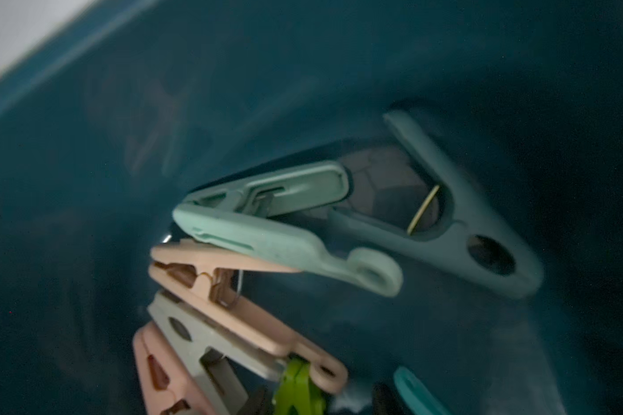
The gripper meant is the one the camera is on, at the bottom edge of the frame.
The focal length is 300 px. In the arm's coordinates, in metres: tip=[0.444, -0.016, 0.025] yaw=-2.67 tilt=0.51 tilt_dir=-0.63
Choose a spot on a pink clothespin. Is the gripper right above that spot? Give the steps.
Pink clothespin: at (167, 385)
Where the gripper would land: (321, 404)
Offset right in the image ≈ -0.055 m
Offset up in the image ≈ 0.000 m
Image right, in the arm's axes = (cos(yaw), sin(yaw)) = (cos(-2.67), sin(-2.67)) = (-0.891, -0.454)
Image up, in the arm's axes = (-sin(yaw), cos(yaw)) = (0.454, -0.891)
Move = offset right * image right + offset up * image up = -0.055 * (-0.891, -0.454) + 0.000 * (0.454, -0.891) = (0.049, 0.025) m
New position = tip + move = (0.444, -0.016) + (0.049, 0.025) = (0.493, 0.009) m
Distance to move = sqrt(0.049^2 + 0.025^2) = 0.055 m
Lined up (within 0.02 m)? 0.055 >= 0.02, so no
